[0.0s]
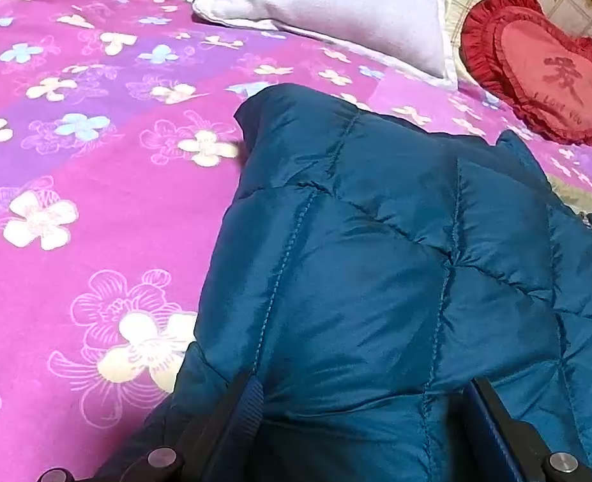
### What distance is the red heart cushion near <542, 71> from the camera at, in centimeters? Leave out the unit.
67.9

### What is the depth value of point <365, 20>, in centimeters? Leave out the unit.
51.0

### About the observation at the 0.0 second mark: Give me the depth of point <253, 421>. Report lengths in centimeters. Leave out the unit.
9.6

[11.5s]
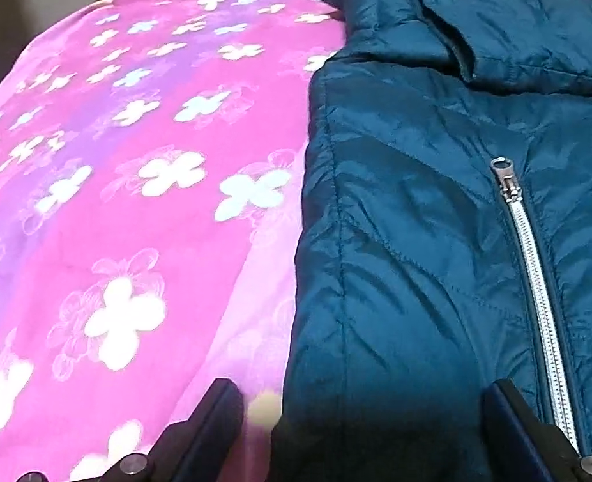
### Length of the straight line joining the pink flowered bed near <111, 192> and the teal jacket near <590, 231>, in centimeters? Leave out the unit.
23.8

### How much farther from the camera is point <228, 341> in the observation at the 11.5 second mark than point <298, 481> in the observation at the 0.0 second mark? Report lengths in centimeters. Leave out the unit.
4.4

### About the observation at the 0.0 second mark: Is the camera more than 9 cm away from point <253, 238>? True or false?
True.

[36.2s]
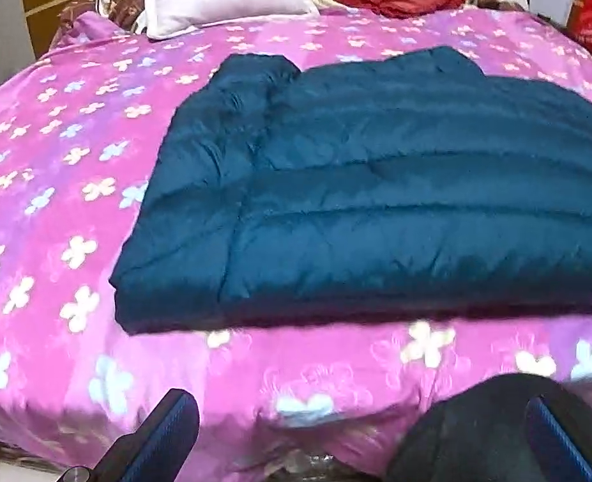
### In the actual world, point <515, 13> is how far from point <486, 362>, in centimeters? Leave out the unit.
126.5

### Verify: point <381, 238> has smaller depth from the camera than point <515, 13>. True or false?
True.

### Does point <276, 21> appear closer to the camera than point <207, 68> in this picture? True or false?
False.

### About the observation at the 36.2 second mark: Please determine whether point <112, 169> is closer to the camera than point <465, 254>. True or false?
False.

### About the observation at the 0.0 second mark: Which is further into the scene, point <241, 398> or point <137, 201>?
point <137, 201>

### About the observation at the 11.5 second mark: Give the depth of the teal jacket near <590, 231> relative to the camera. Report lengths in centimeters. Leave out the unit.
12.0

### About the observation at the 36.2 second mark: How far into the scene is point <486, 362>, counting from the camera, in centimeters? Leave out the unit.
23.2

